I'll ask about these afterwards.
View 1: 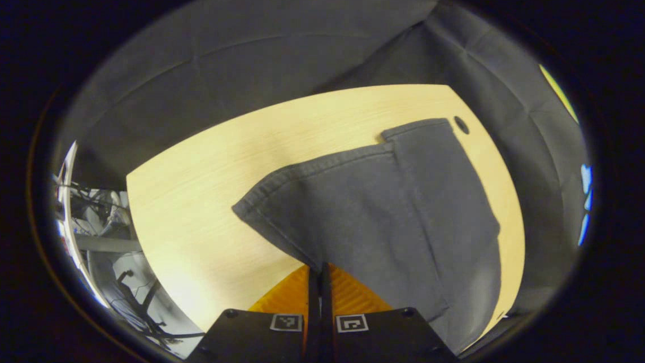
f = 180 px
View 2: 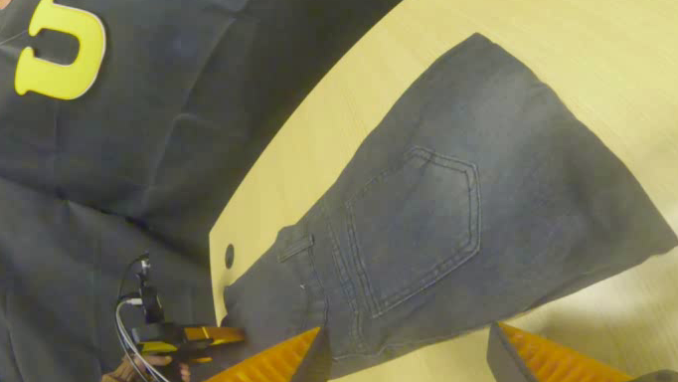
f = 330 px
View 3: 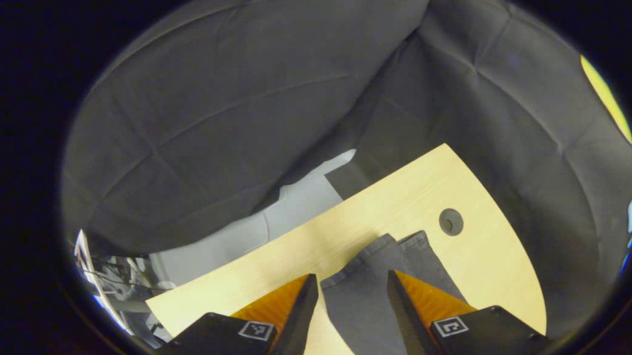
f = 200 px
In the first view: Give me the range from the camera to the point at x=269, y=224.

17.8 centimeters.

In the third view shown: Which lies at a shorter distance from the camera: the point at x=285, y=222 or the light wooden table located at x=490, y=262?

The light wooden table located at x=490, y=262.

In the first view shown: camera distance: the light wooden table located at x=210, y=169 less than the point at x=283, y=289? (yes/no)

No.

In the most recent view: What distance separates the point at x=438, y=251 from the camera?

26.4 centimeters.

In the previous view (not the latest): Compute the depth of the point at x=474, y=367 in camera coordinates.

17.4 centimeters.

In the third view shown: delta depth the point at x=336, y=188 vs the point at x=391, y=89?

45.2 centimeters.

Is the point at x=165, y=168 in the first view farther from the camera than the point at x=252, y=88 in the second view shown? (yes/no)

No.

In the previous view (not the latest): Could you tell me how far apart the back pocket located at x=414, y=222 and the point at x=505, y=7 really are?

27.1 centimeters.

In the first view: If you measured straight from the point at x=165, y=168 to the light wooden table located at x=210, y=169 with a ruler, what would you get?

7.1 centimeters.

